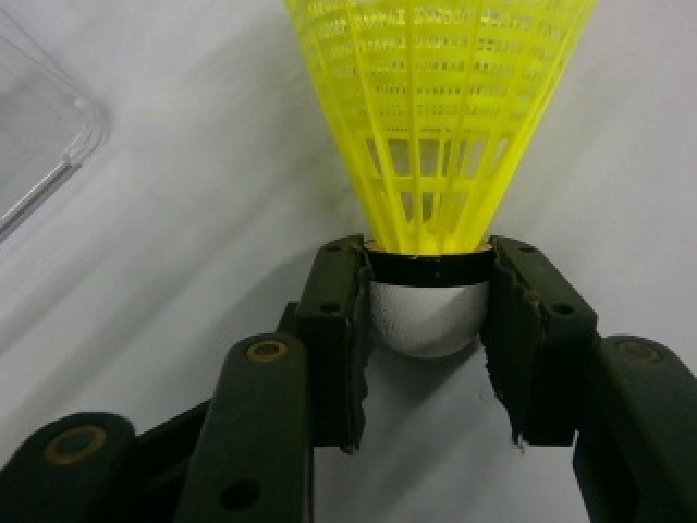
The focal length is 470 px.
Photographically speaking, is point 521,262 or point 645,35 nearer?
point 521,262

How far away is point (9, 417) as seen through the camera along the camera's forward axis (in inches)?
4.72

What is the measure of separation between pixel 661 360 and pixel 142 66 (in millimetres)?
129

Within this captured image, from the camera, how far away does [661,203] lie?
4.45 inches

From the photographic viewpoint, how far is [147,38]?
0.402 feet

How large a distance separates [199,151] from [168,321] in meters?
0.043

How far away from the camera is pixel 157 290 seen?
11.9 cm

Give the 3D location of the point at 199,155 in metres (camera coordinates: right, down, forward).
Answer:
(-0.037, -0.026, 0.120)

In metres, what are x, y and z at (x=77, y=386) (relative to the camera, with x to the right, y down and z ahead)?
(-0.066, 0.030, 0.119)

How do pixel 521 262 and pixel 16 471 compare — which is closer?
pixel 16 471

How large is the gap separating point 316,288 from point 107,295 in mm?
66

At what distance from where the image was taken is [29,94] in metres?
0.123

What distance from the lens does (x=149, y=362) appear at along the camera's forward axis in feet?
0.388

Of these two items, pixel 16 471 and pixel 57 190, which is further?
pixel 57 190

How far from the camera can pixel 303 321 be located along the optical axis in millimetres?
74

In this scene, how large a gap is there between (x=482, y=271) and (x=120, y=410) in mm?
92

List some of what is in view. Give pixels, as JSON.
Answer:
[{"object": "shuttlecock", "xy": [438, 131]}]

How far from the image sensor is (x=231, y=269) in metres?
0.118
